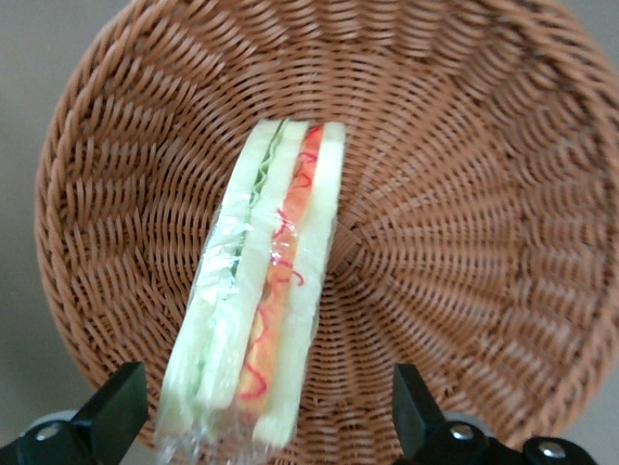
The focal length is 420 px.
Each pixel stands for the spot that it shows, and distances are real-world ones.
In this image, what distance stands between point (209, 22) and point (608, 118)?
0.605 feet

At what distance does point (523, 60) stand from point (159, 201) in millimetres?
201

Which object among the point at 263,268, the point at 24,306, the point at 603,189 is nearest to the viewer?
the point at 263,268

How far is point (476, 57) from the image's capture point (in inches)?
8.05

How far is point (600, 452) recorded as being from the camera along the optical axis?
270 millimetres

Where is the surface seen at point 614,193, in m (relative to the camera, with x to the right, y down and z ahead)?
(0.136, -0.017, 0.188)

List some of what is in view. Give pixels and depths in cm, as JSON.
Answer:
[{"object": "sandwich", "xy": [265, 315], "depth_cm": 15.7}]

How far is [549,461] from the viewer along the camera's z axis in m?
0.09

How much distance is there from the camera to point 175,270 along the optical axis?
0.825 feet

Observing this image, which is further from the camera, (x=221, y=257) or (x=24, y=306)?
(x=24, y=306)

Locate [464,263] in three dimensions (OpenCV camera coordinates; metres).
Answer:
(0.087, 0.018, 0.237)

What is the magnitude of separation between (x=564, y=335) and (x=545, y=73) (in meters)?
0.13

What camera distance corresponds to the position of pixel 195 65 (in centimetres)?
21.7

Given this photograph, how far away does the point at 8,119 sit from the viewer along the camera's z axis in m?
0.25

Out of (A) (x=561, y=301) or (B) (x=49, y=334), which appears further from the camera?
(B) (x=49, y=334)

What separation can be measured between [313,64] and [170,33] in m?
0.07

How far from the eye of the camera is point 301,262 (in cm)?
17.1

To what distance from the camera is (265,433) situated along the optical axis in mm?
145
